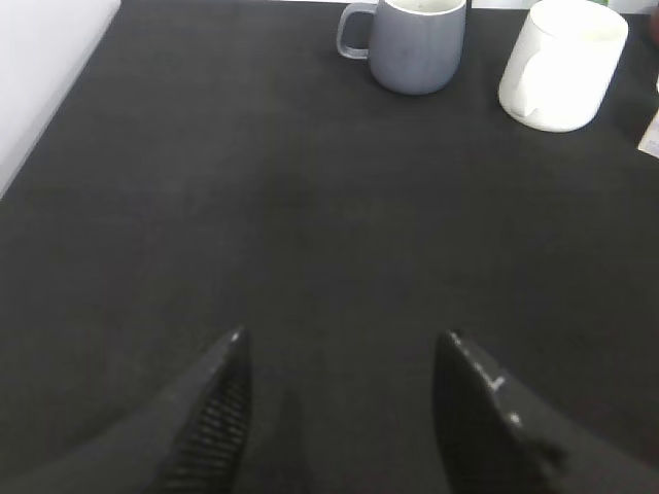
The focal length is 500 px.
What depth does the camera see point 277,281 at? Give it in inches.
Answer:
~13.5 in
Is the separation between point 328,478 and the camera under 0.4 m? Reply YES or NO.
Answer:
YES
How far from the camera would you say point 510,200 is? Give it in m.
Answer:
~0.398 m
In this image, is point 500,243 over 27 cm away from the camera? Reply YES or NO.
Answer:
YES
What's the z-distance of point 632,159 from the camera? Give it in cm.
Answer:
~43.3 cm
